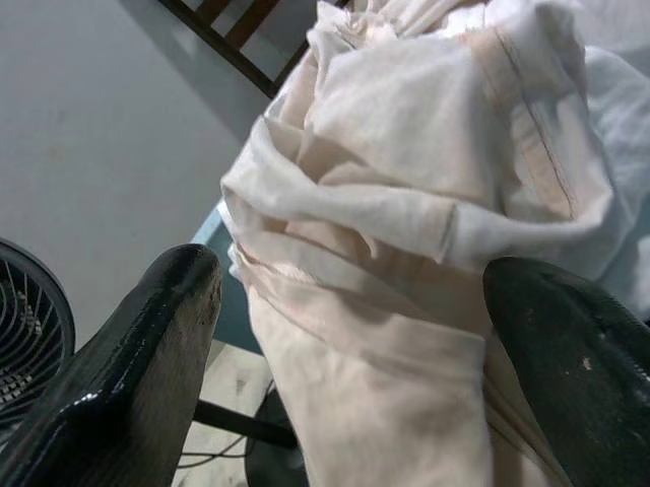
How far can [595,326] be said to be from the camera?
2.56 inches

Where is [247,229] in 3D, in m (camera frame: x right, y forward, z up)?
(-0.031, 0.156, 0.006)

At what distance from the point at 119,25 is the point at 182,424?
104.4 centimetres

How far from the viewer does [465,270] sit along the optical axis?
0.338 ft

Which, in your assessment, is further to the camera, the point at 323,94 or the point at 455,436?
the point at 323,94

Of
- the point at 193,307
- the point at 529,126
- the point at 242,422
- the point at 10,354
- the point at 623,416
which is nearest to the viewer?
the point at 623,416

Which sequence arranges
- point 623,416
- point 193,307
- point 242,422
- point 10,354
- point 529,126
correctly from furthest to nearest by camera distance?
1. point 242,422
2. point 10,354
3. point 529,126
4. point 193,307
5. point 623,416

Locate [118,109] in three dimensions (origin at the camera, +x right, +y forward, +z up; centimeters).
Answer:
(-47.9, 92.7, 31.0)

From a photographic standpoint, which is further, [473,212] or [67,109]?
[67,109]

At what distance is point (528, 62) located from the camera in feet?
0.339

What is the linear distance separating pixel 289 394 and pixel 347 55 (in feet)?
0.372

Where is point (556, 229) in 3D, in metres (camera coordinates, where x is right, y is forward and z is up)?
(0.055, 0.097, 0.004)

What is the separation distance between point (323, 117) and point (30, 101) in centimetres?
98.3

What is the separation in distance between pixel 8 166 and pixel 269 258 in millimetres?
971

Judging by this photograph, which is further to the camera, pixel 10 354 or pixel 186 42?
pixel 186 42

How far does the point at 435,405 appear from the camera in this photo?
0.331 feet

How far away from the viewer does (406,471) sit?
10.4 cm

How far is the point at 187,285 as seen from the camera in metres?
0.079

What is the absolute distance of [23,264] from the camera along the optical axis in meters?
0.467

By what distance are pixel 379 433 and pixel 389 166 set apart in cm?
7.0

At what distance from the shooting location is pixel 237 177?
15.6 centimetres

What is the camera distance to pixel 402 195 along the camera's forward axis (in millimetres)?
101
